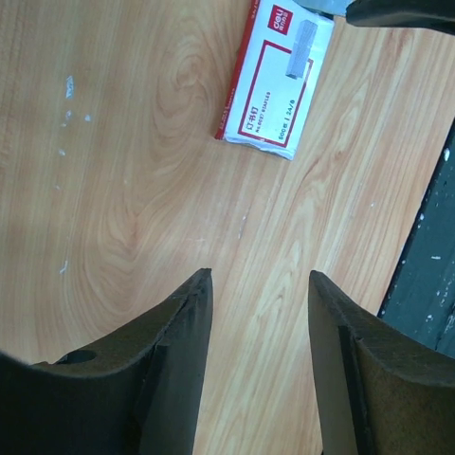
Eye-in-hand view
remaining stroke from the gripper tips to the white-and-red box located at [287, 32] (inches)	4.1
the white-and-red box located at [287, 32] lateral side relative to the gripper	right
